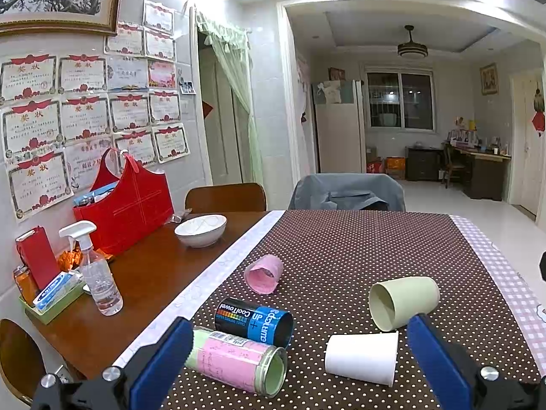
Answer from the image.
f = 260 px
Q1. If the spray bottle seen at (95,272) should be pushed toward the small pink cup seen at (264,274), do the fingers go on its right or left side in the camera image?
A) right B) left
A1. B

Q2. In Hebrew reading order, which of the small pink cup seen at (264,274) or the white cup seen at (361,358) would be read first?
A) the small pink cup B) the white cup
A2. B

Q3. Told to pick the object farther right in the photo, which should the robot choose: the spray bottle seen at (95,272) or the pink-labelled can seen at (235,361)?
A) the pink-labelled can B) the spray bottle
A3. A

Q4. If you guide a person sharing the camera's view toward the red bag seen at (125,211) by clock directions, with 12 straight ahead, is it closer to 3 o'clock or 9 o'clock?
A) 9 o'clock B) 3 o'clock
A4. A

